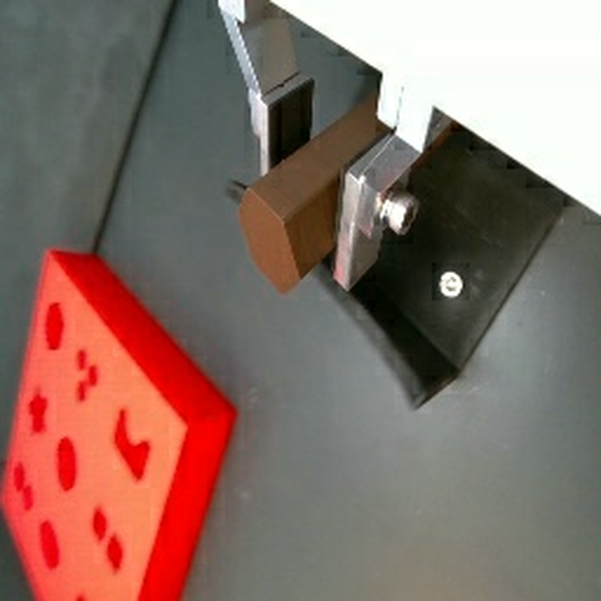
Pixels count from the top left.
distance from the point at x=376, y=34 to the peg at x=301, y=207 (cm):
5
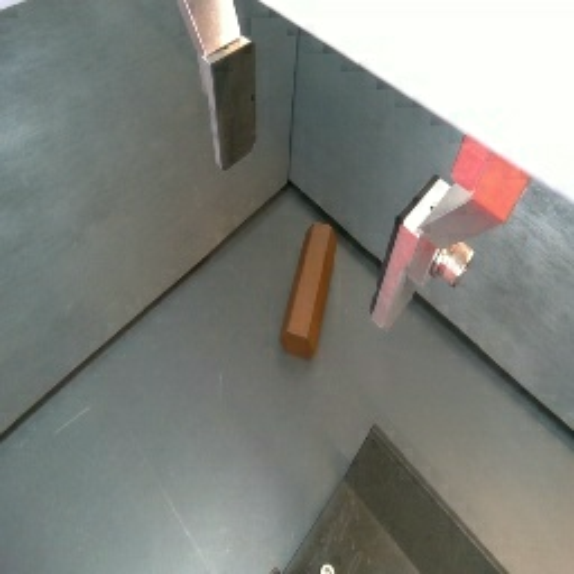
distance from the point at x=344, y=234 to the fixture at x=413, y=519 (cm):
22
